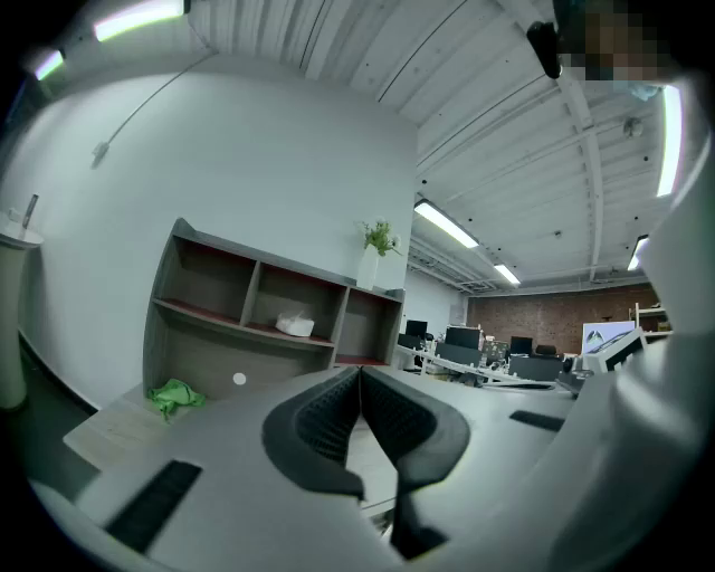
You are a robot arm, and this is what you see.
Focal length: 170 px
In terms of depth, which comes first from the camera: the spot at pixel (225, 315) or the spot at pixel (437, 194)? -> The spot at pixel (225, 315)
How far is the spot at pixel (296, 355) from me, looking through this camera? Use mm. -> 605 millimeters
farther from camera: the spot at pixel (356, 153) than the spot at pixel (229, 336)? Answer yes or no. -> Yes
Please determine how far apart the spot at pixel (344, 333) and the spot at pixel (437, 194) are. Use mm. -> 2183 millimeters
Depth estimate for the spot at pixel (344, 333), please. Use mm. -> 698 millimeters
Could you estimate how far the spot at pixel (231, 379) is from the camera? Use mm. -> 488 millimeters
